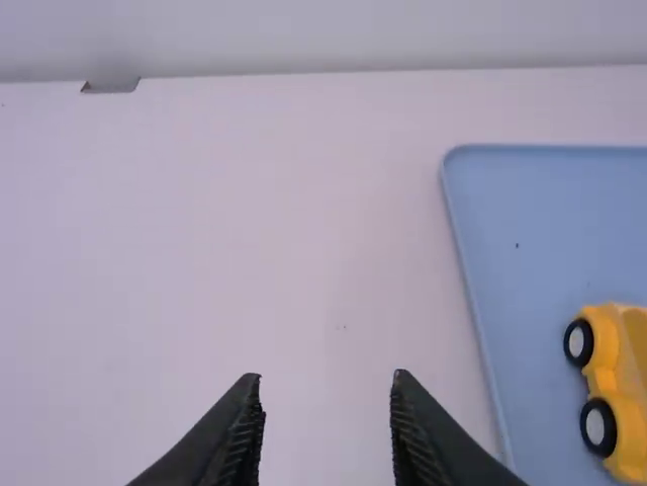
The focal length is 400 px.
Of the spot at [184, 151] and the spot at [174, 52], the camera is farther from the spot at [174, 52].
Comparing the spot at [243, 391] with the spot at [237, 118], the nearer to the camera is the spot at [243, 391].
The distance between the lens and the spot at [351, 270] is 30 cm.
From where the picture was taken, the spot at [234, 166] is about 38 cm away.
The scene depth at the spot at [447, 378] is 24 cm.
